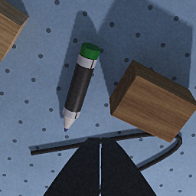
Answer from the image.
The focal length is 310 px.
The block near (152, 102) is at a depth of 30.2 cm.
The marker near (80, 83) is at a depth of 31.7 cm.
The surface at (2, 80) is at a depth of 33.6 cm.
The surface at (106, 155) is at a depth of 13.7 cm.
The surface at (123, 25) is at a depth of 31.2 cm.
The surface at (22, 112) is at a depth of 35.3 cm.
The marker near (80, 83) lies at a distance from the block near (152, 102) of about 7.4 cm.
